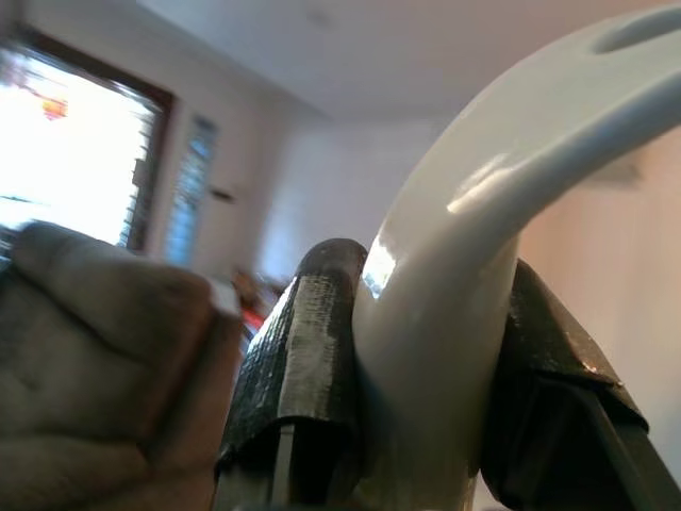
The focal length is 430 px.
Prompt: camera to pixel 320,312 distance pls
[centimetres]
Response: Somewhere near 6.4 cm.

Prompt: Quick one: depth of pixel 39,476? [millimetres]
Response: 799 mm or so.

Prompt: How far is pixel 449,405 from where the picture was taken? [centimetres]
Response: Its depth is about 6.0 cm.

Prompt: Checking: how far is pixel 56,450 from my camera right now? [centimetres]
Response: About 84.0 cm from the camera.

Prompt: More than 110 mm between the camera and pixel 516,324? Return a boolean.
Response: false

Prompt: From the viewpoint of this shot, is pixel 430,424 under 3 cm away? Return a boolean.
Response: false

